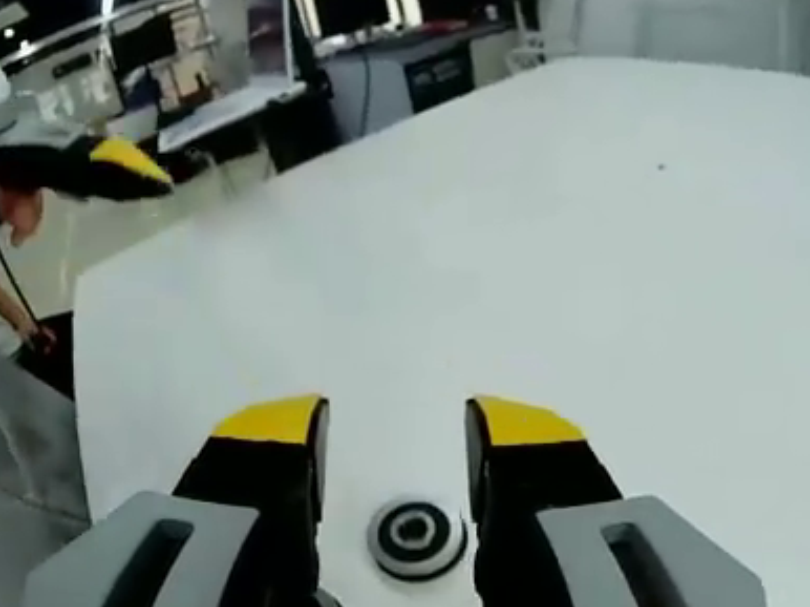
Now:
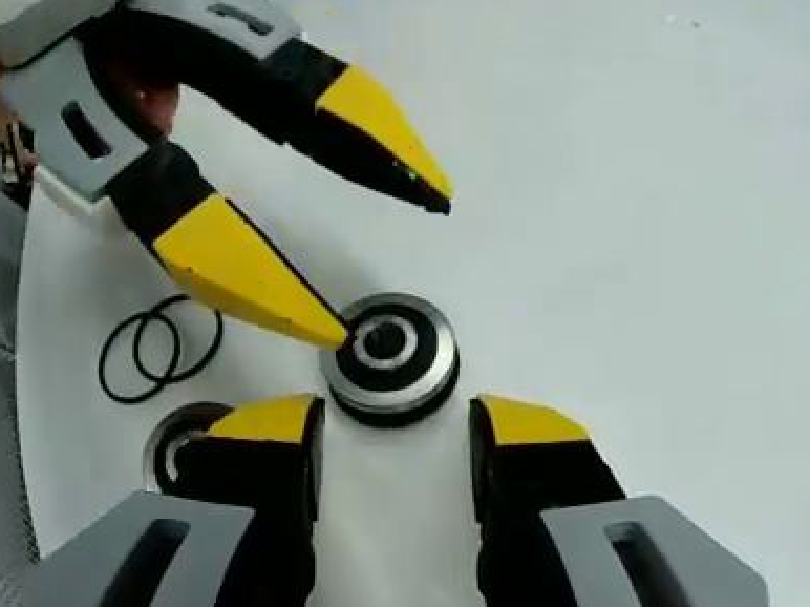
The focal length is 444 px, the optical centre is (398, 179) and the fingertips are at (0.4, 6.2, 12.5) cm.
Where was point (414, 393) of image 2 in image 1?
[435, 562]
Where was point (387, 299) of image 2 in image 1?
[413, 498]
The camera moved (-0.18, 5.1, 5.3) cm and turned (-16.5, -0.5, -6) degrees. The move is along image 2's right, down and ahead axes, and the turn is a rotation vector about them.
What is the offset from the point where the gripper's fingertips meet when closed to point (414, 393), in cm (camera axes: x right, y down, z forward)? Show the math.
In image 1: (435, 562)
Lens distortion: too large to triangulate
Depth by eye ≈ 11.4 cm
Right of the camera ≈ 0.5 cm
Down from the camera ≈ 6.0 cm
Offset = (right, down, depth) - fingertips = (0.5, 6.0, 11.4) - (0.4, 6.2, 12.5) = (0.1, -0.2, -1.1) cm
Would closing now pinch that exact spot? yes
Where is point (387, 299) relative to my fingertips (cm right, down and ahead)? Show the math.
In image 1: (413, 498)
Lens distortion: too large to triangulate
Depth by eye ≈ 14.0 cm
Right of the camera = (x - centre x) · depth / focal length = (387 - 398) · 14.0 / 444 = -0.3 cm
Down from the camera = (y - centre y) · depth / focal length = (299 - 179) · 14.0 / 444 = 3.8 cm
Offset = (right, down, depth) - fingertips = (-0.3, 3.8, 14.0) - (0.4, 6.2, 12.5) = (-0.7, -2.4, 1.5) cm
Would closing now pinch that exact spot? no
